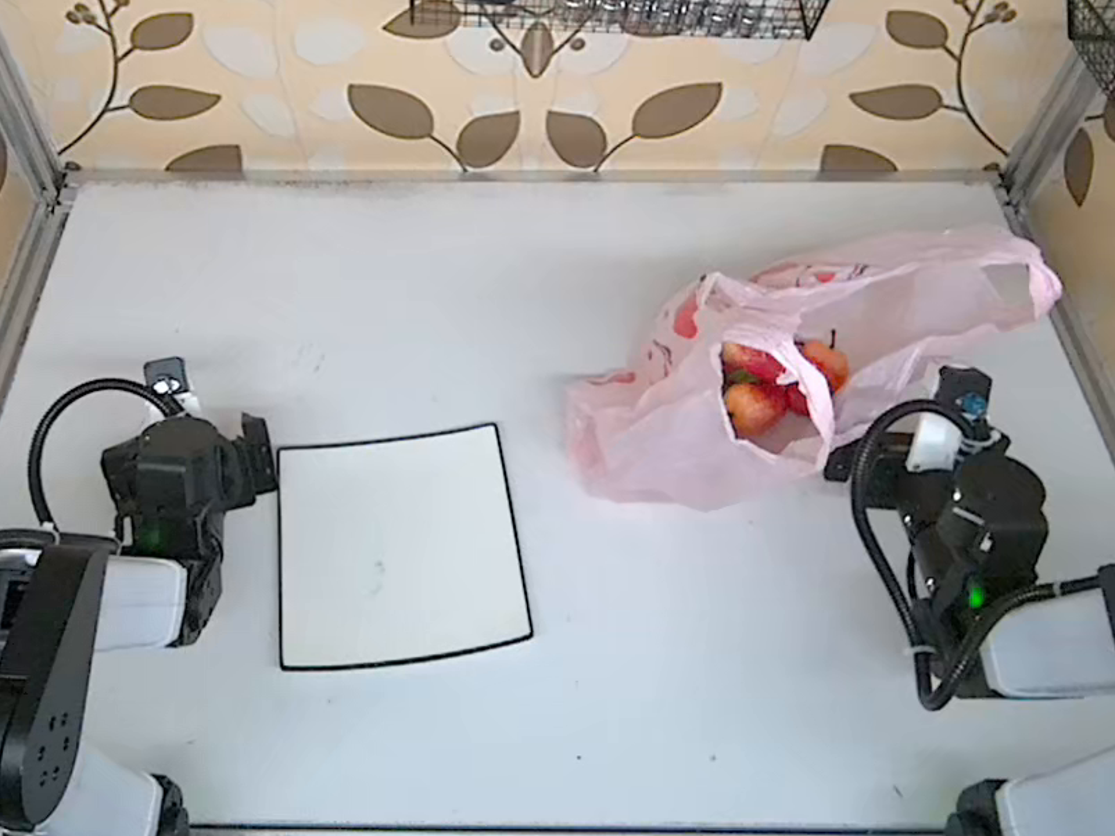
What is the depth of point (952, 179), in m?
1.240
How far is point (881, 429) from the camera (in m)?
0.725
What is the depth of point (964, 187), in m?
1.230
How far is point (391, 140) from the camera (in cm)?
122.8
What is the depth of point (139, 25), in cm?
111.3
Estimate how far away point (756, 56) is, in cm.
114.0
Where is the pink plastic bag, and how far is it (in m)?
(770, 359), 0.633 m
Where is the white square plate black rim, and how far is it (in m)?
(379, 560), 0.912 m
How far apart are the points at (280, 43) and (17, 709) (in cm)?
80.4
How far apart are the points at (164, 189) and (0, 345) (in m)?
0.258
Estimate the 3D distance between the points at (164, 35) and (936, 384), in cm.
84.7
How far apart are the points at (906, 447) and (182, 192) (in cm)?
84.7
